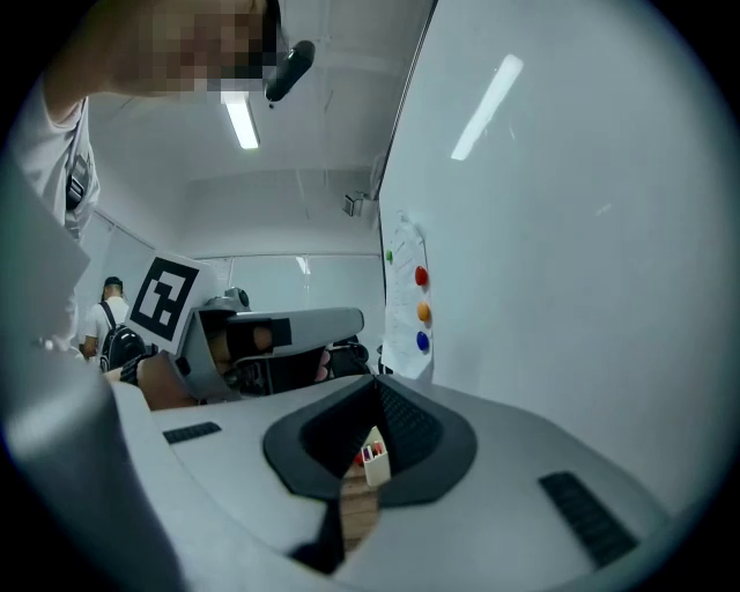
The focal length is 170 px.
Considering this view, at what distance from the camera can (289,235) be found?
8.041 ft

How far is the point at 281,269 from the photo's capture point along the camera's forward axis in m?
2.374

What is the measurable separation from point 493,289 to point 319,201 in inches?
119.53

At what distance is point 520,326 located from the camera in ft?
0.338

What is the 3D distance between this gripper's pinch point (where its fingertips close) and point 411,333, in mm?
212

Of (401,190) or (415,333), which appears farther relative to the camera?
(401,190)

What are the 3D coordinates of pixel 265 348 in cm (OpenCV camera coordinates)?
(-8.0, 4.1, 11.5)

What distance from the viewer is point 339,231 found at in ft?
8.557

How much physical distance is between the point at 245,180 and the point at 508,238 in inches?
147.75

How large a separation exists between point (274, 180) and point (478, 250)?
345.4 cm

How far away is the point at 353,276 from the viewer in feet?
8.376

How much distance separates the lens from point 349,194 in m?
2.437

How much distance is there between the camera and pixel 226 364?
102 millimetres

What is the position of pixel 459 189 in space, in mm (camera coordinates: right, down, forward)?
(92, -111, 157)

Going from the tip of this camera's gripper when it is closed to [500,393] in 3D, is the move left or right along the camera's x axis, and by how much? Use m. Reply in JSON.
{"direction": "right", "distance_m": 0.114}

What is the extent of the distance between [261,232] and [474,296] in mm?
3009

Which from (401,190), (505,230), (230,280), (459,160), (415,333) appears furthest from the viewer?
(230,280)

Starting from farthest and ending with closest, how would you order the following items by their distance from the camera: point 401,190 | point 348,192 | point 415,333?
point 348,192 → point 401,190 → point 415,333

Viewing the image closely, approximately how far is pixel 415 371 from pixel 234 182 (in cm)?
386.0

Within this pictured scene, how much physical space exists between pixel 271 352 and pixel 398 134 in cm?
45.9

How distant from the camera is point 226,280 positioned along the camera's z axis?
2.178 meters

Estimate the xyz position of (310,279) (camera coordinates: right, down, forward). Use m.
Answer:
(-0.898, -0.209, 2.438)

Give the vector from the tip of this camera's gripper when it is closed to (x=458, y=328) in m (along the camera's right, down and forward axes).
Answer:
(0.102, -0.014, 0.074)

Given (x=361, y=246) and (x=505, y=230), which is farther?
(x=361, y=246)

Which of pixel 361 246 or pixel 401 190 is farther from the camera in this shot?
pixel 361 246

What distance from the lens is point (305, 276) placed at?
7.971 ft

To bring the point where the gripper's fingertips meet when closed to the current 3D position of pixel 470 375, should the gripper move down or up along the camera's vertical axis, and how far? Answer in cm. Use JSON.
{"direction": "down", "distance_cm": 3.1}
